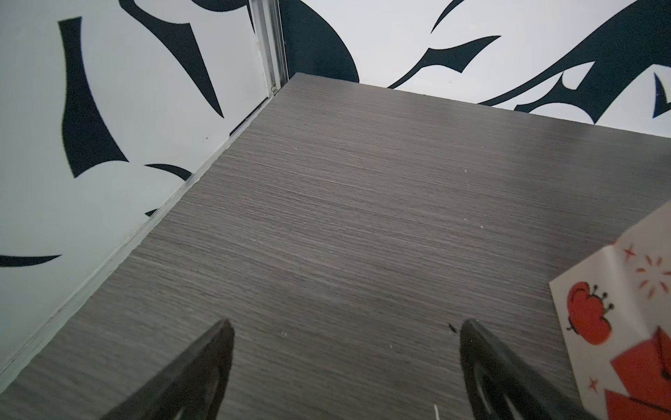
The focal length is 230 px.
distance from fingertips to the paper bag at <611, 296>: 16.3 cm.
